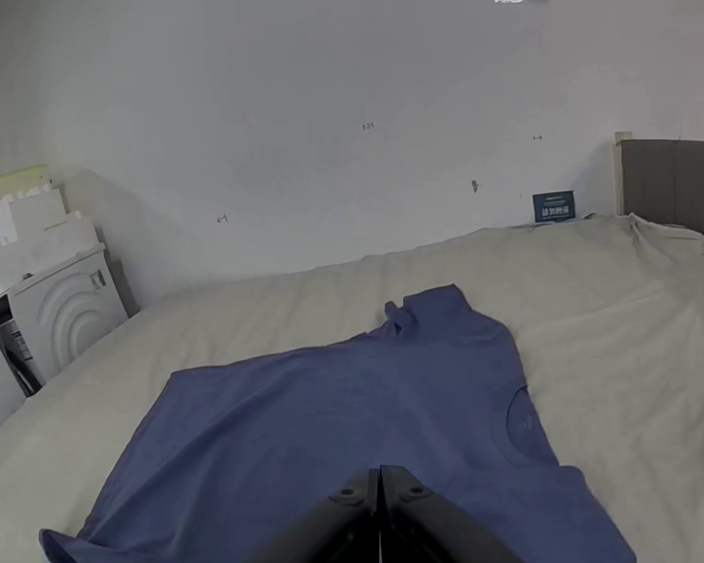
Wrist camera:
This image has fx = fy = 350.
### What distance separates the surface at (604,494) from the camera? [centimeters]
I'd estimate 22.2 cm.

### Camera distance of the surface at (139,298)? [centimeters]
About 152.2 cm.

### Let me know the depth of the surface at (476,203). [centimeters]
121.3 cm, roughly.

